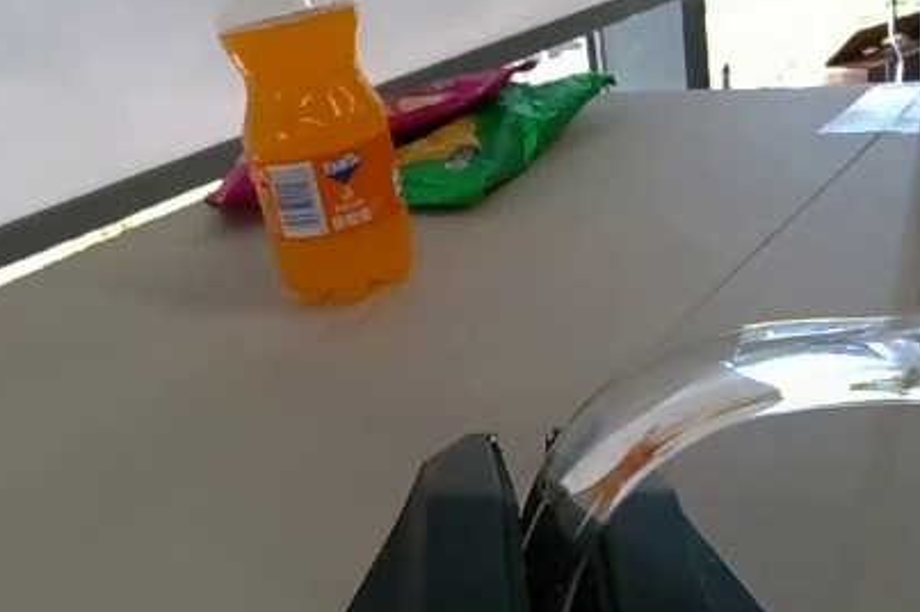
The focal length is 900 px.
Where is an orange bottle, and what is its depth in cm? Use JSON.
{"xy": [318, 138], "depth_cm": 37.6}
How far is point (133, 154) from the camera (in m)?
0.74
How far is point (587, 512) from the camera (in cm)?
7.7
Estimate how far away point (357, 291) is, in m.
0.41
